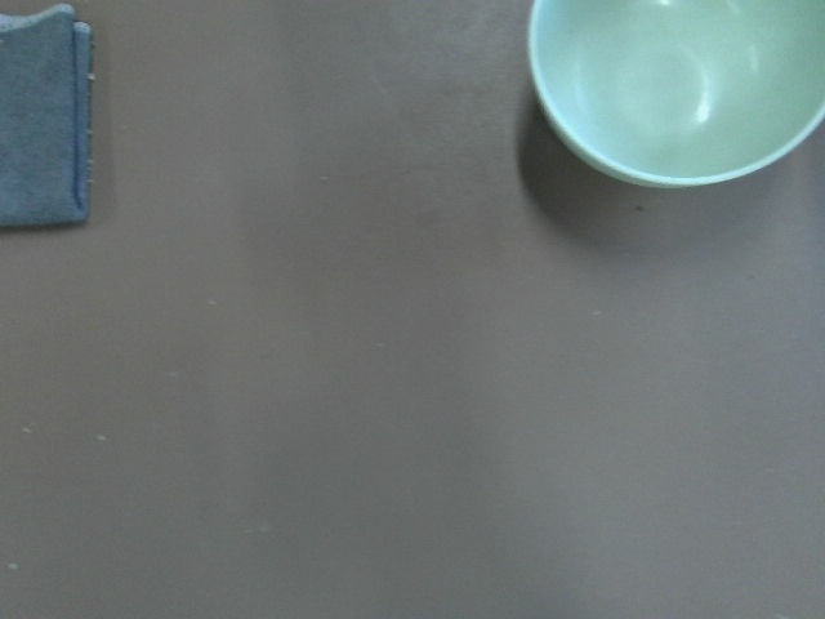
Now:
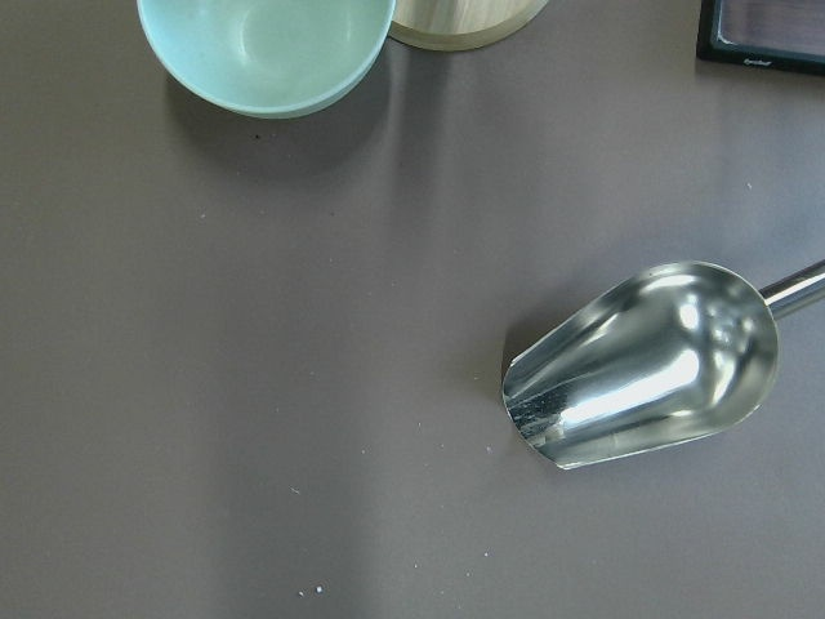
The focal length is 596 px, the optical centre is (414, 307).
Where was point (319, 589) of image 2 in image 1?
out of view
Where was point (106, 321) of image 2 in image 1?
[512, 456]
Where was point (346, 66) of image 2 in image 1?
[749, 103]
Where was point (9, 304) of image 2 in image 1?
[397, 458]
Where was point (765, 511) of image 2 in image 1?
out of view
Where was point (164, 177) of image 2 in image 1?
[540, 278]
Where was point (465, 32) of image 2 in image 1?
out of view
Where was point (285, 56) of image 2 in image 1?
[651, 109]
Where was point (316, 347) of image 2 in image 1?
[771, 439]
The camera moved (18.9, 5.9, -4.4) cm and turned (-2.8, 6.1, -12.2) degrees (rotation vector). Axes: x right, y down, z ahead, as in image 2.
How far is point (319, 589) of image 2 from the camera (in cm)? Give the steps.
In image 1: out of view, so can't triangulate
Depth by eye ≈ 35.9 cm
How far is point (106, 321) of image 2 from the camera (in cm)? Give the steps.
In image 1: (512, 456)
Lens distortion: small
With the camera's turn undone = (512, 456) rotated by (2.8, -6.1, 12.2) degrees = (418, 435)
Shift in x = 418 - 106 = 312 px
Pixels from centre = 418 - 414 = 4 px
Depth = (focal length * move right - pixels from centre * move ahead) / shift = (596 * 18.9 - 4 * (-4.4)) / 312 = (11264.4 - (-17.6)) / 312 = 11282 / 312 = 36.2 cm
